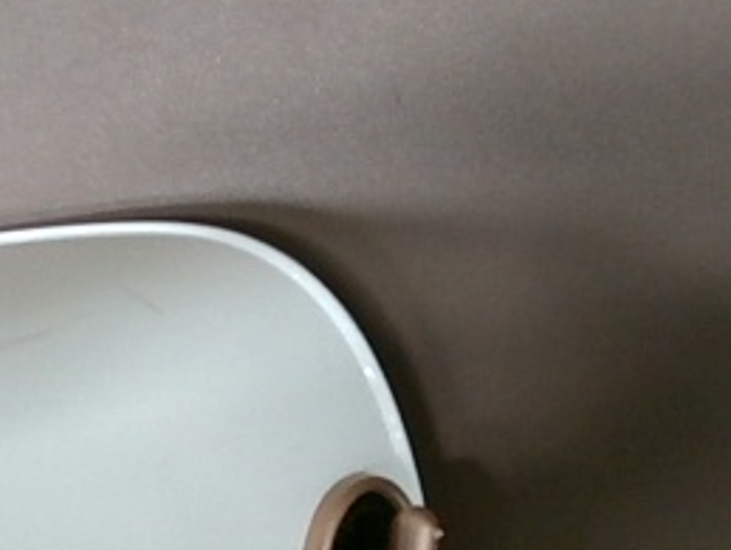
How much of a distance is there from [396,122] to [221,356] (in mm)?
61

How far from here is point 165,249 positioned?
21.6 cm

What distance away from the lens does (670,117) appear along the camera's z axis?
0.193 metres

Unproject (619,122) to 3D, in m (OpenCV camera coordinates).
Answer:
(0.045, -0.027, 0.197)

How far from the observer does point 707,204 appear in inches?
7.61

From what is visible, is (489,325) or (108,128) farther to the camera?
(108,128)

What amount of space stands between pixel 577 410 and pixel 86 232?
0.112 meters

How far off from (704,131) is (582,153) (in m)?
0.022

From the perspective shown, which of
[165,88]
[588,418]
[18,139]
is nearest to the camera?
[588,418]

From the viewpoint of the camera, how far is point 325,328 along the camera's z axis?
21.0 cm

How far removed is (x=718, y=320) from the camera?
0.198m

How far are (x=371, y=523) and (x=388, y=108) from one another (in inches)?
3.19

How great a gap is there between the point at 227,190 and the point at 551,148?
0.075 meters

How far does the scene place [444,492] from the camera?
0.774ft

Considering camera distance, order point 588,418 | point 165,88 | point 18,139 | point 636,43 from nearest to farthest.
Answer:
point 636,43
point 588,418
point 165,88
point 18,139

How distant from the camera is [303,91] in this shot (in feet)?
0.743

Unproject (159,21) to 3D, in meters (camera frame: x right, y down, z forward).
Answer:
(-0.044, -0.054, 0.239)

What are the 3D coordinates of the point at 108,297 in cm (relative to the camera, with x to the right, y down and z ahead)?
(-4.5, 0.4, 19.3)

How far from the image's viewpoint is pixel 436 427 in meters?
0.233

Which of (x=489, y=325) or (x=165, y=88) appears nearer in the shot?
(x=489, y=325)

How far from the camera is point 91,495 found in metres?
0.156
